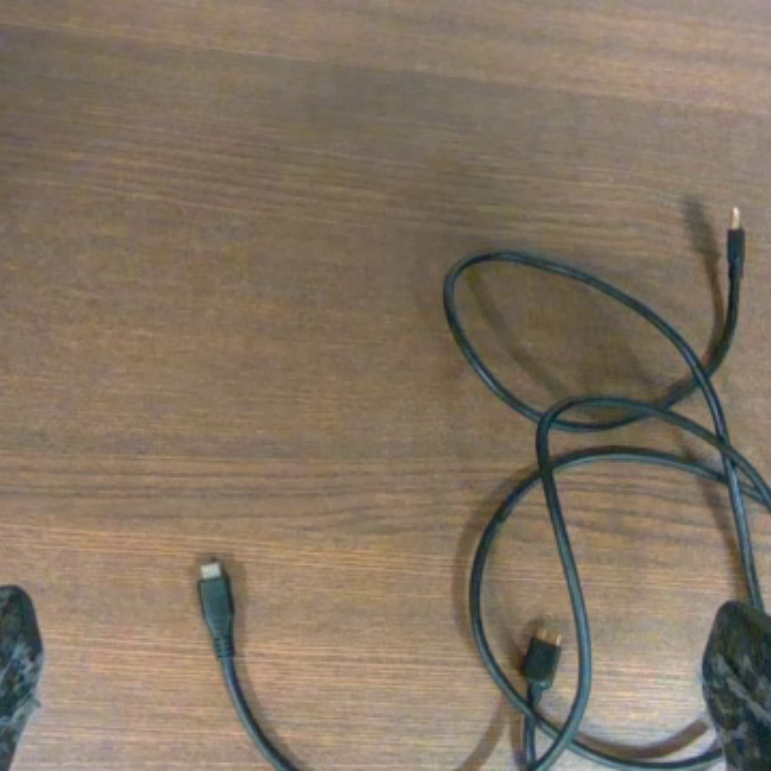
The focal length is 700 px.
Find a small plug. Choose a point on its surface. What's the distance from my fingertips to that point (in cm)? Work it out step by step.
Where the fingertips would meet: at (380, 633), depth ≈ 9.5 cm
Small plug: at (545, 643), depth ≈ 34.9 cm
Ahead = object depth − fingertip depth = 34.9 − 9.5 = 25.4 cm
Right of the fingertips ≈ 8.0 cm
Down from the fingertips ≈ 9.5 cm
Straight-line distance = √(ahead² + right² + down²) = √(25.4² + 8.0² + 9.5²) = 28.3 cm
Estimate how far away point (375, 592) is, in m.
0.350
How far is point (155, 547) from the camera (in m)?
0.344
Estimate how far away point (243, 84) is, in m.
0.410
